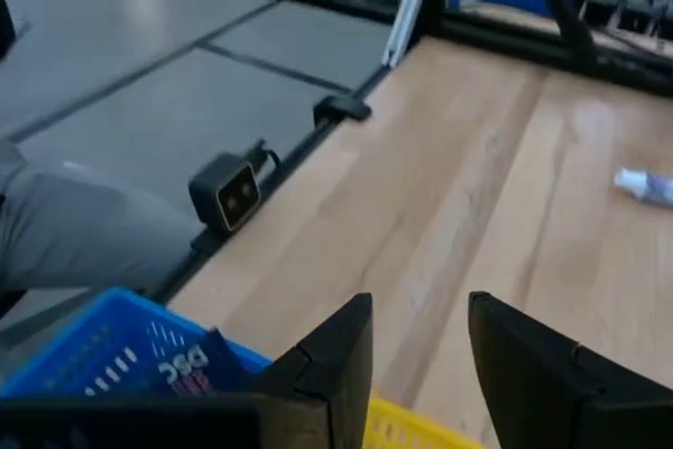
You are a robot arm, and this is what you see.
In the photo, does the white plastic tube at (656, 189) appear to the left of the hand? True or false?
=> False.
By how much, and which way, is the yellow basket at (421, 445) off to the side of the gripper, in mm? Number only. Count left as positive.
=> -10
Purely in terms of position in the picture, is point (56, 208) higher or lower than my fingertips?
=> Higher.
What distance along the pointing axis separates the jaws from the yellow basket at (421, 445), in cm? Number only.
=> 6.2
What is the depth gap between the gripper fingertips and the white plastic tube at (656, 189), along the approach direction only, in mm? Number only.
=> 290
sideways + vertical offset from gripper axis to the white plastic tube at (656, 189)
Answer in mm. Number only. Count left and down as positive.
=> [-250, 40]
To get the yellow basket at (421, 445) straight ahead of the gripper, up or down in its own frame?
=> down
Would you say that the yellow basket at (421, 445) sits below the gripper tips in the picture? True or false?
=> True.
